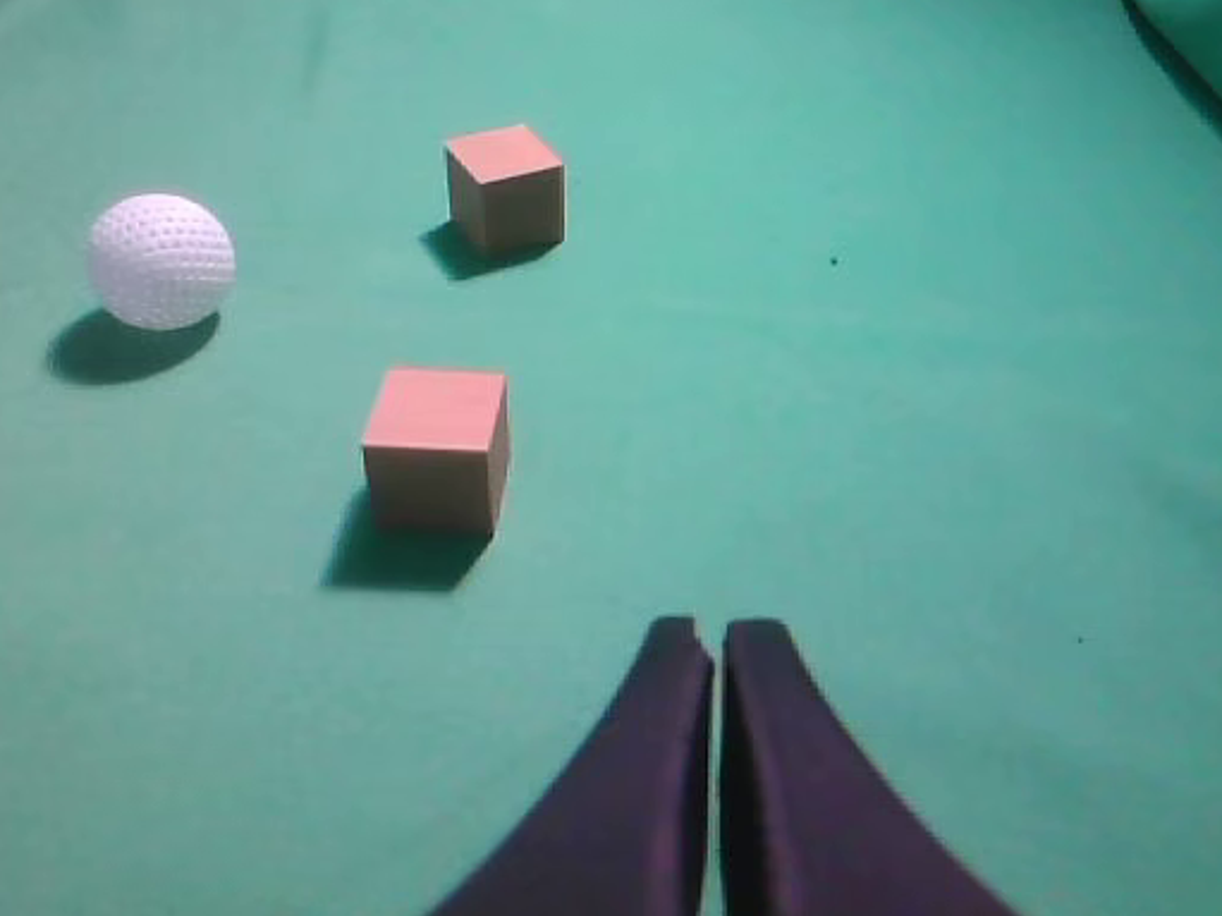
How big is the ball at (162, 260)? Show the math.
Actual size ≈ 4.0 cm
Edges: (162, 192), (162, 331)
Apparent size = 331 − 192 = 139 px
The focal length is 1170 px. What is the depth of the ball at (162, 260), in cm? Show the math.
Distance from the camera = focal length × actual size ÷ apparent size = 1170 × 4.0 ÷ 139 = 33.7 cm
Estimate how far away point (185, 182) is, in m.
0.41
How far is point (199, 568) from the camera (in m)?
0.28
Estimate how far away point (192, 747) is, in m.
0.24
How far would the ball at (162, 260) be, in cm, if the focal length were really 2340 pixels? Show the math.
Distance from the camera = focal length × actual size ÷ apparent size = 2340 × 4.0 ÷ 139 = 67.3 cm
